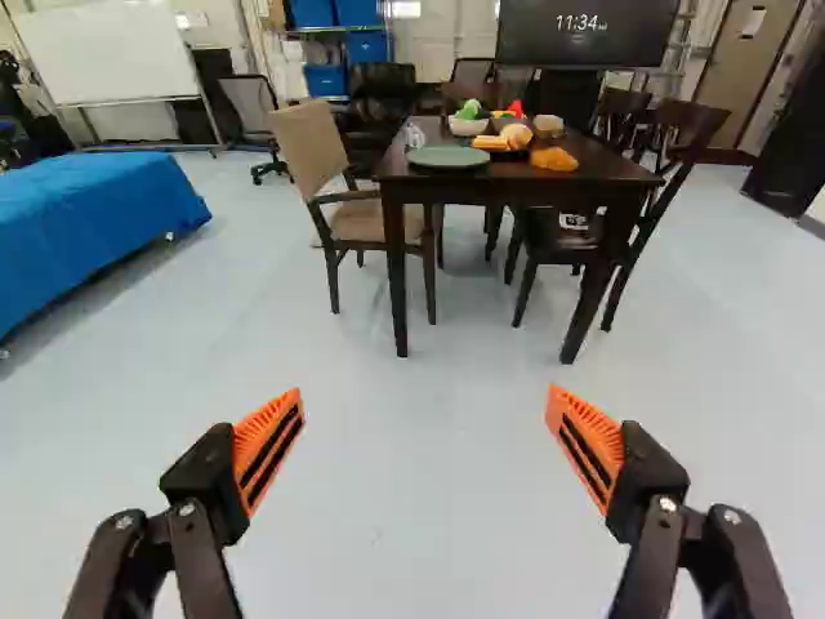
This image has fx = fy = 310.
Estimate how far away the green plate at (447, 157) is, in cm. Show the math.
Physical size: about 23.4 cm
Edges: (407, 157), (489, 157)
Size in the image = 489 - 407 = 82 px
Distance = focal length * physical size / size in the image = 310 * 23.4 / 82 = 88.5 cm
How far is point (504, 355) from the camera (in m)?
1.25
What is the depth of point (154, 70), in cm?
353.5
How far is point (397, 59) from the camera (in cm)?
379.0
